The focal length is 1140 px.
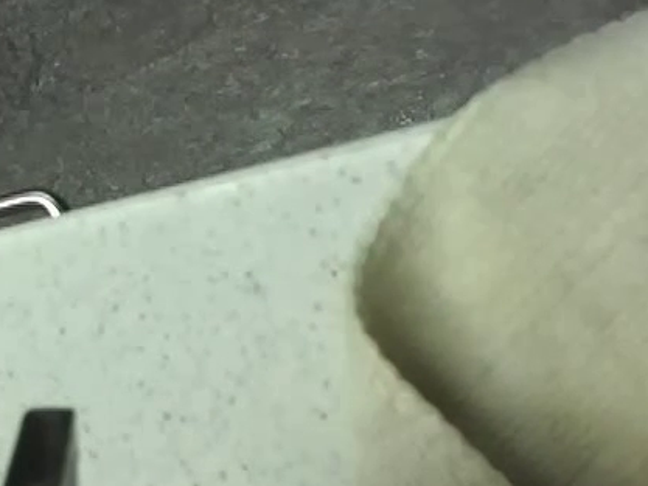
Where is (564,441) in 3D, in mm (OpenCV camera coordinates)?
(41, 34, 203)

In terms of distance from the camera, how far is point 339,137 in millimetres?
1222

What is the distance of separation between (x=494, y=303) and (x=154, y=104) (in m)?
1.17

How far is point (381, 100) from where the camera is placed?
1191 mm

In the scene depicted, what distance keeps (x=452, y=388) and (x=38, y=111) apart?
1291 millimetres

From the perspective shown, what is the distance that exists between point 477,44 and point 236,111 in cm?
28.4

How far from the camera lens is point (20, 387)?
26.1 centimetres

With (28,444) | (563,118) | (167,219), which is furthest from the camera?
(167,219)

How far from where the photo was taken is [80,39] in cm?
138.5

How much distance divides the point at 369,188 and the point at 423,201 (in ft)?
0.04

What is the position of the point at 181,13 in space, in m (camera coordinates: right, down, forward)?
(-0.165, -0.263, 1.307)

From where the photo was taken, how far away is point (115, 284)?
0.24 meters

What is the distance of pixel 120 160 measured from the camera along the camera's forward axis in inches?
53.61

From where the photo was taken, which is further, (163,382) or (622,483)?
(163,382)

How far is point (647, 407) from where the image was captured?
0.643ft

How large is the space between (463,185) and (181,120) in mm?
1134

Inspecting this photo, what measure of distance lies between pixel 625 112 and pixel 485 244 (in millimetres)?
31

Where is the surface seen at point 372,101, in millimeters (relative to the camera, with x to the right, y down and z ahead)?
(46, -144, 1197)

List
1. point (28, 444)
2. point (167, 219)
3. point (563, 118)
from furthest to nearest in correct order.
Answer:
1. point (167, 219)
2. point (563, 118)
3. point (28, 444)

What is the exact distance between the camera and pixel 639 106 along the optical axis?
0.19m

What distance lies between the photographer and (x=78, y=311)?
0.25 m

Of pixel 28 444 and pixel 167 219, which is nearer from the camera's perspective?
pixel 28 444
